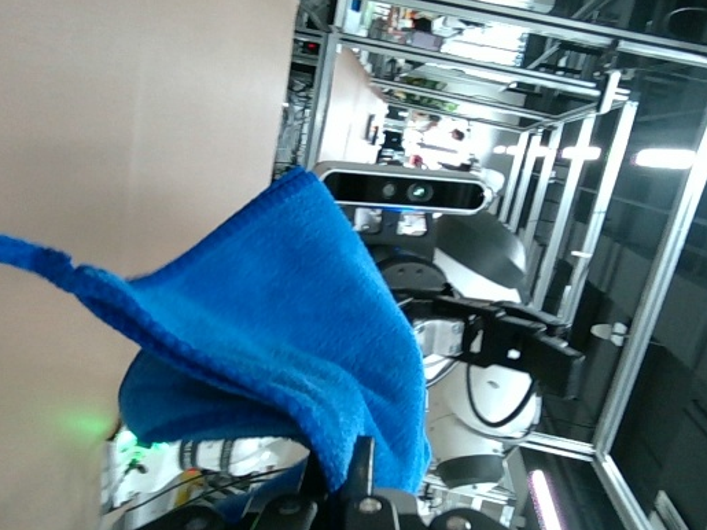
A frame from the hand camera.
Which of these is closer to the viewer: point (x=18, y=486) or point (x=342, y=192)? Answer in a sentence.
=> Point (x=342, y=192) is nearer the lens.
I'd like the distance from the camera to point (x=419, y=331). Answer in a sentence.
=> Its depth is about 15.1 inches.
Does point (x=170, y=251) or point (x=91, y=166) sit farther from the camera? Tell me briefly.
=> Looks like point (x=170, y=251).
I'd like the distance from the camera to point (x=308, y=188). Answer in a sentence.
=> It's about 7.3 inches away.
From the camera, how far is point (x=179, y=249)? Answer in a sentence.
=> The camera is 41.9 inches from point (x=179, y=249).
How long would a straight line from point (x=308, y=188) to point (x=18, y=486) be? Tell me briefly.
=> ~29.6 inches
